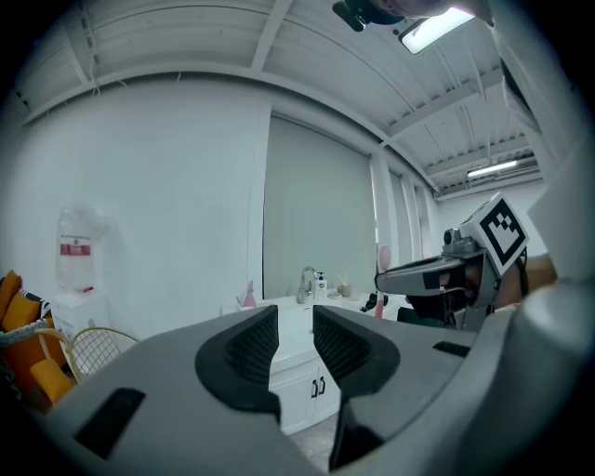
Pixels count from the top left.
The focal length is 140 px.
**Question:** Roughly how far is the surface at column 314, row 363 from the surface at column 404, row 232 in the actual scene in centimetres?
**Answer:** I'd say 239.6 cm.

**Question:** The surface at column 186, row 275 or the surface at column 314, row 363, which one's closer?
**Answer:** I'd say the surface at column 314, row 363.

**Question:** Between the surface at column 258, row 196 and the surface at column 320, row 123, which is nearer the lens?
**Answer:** The surface at column 258, row 196 is nearer the lens.

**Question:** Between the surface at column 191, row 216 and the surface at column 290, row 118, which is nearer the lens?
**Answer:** The surface at column 191, row 216 is nearer the lens.

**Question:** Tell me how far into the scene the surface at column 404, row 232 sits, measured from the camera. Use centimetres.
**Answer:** Its depth is about 200.4 cm.

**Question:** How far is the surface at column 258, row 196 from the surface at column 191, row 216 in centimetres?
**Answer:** Approximately 44.5 cm.

